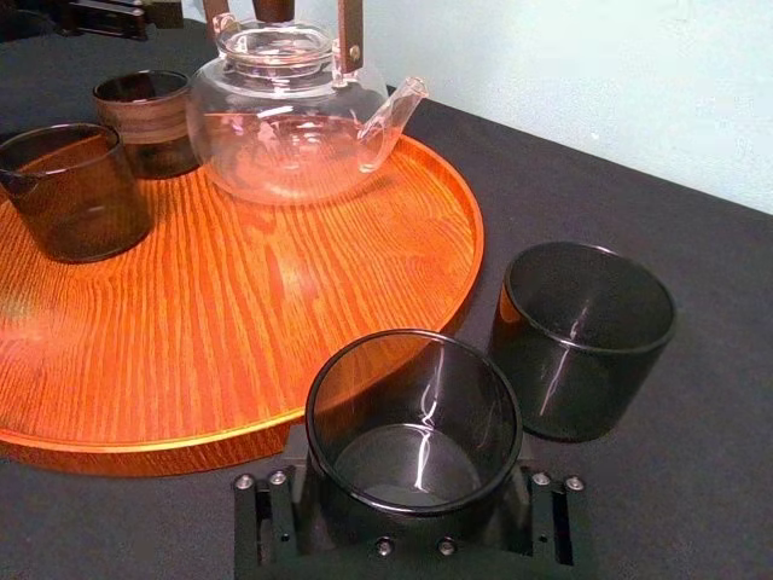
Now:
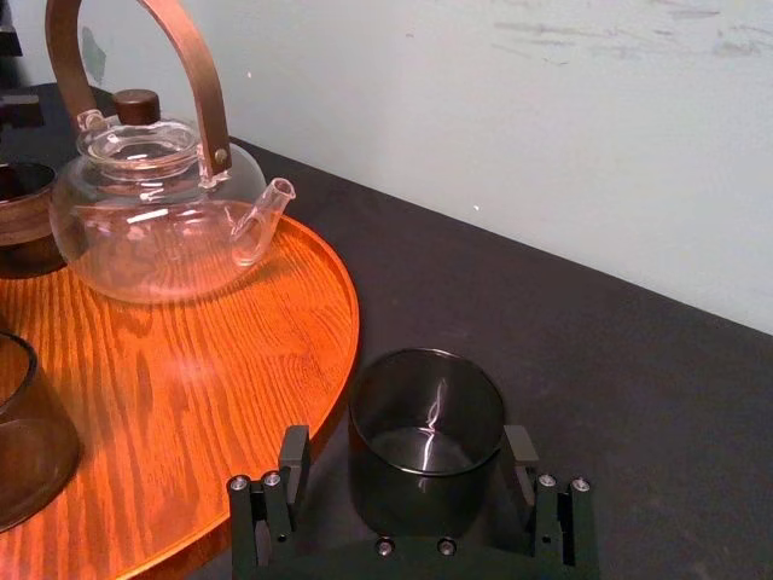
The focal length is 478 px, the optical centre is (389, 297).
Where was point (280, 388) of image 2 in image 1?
[404, 285]
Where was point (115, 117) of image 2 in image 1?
[249, 18]
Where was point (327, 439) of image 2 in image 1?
[455, 332]
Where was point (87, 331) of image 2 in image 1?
[218, 226]
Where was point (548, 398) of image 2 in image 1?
[683, 315]
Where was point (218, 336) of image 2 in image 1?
[339, 237]
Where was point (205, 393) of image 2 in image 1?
[333, 284]
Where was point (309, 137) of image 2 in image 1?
[416, 63]
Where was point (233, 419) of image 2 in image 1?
[361, 308]
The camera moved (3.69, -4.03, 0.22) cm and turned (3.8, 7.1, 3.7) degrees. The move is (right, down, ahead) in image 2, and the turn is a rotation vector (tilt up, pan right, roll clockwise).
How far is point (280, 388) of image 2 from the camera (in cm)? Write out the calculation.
Same point in image 1: (404, 285)
Lens distortion: small
Without the rotation = (404, 285) rotated by (-3.8, -7.1, -3.7) degrees = (345, 318)
Disparity in y = 318 - 388 = -70 px
Pixels from centre = 318 - 297 = 21 px
Depth = (focal length * move down - pixels from centre * move ahead) / disparity = (478 * (-4.03) - 21 * 0.22) / (-70) = (-1926.34 - 4.62) / (-70) = -1930.96 / (-70) = 27.6 cm
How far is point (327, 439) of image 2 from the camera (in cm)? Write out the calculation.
Same point in image 1: (455, 332)
Lens distortion: small
Without the rotation = (455, 332) rotated by (-3.8, -7.1, -3.7) degrees = (399, 361)
Disparity in y = 361 - 439 = -78 px
Pixels from centre = 361 - 297 = 64 px
Depth = (focal length * move down - pixels from centre * move ahead) / disparity = (478 * (-4.03) - 64 * 0.22) / (-78) = (-1926.34 - 14.08) / (-78) = -1940.42 / (-78) = 24.9 cm
